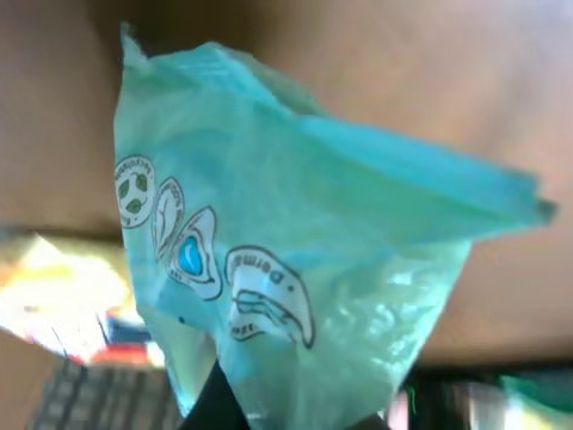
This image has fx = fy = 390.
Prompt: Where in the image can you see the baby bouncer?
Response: can't see any baby bouncer

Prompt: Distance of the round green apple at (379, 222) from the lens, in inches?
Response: not found

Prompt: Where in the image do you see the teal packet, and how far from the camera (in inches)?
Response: (296, 275), 2.4 inches

